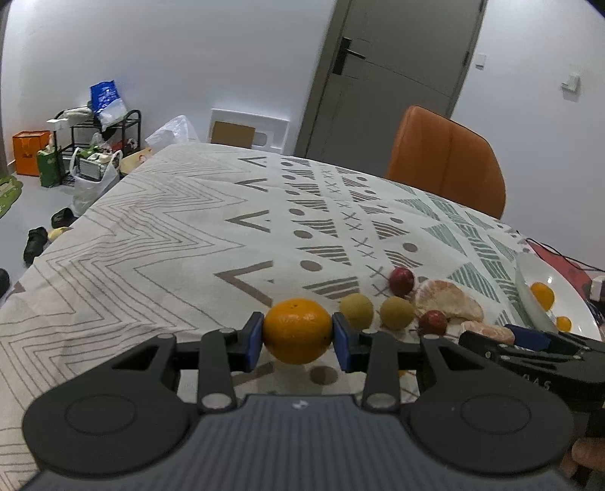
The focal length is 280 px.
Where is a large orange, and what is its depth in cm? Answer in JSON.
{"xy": [297, 328], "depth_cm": 12.2}
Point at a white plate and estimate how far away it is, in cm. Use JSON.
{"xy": [532, 270], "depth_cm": 31.1}
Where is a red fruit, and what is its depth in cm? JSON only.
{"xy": [402, 278], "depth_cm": 23.1}
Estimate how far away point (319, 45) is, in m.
1.231
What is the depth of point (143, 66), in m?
1.204
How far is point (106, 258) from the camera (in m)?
0.184
